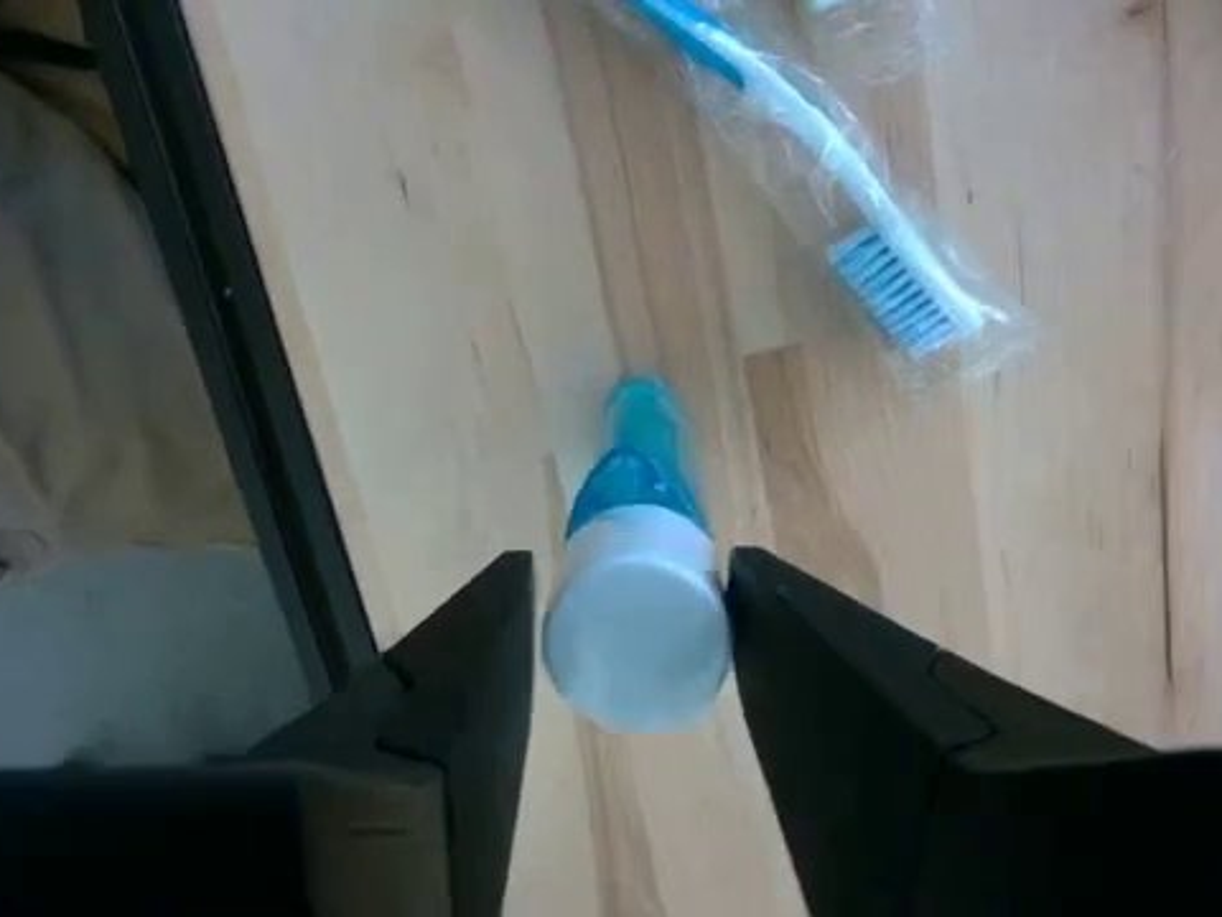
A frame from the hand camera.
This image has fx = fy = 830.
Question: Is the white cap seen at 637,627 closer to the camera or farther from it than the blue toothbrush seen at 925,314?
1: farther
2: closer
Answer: 2

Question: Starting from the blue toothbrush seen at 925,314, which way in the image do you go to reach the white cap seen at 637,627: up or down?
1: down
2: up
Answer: 1

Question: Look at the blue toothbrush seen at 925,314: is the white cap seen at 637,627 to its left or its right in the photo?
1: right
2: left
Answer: 2

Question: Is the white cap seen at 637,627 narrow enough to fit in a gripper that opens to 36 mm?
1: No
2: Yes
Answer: 2

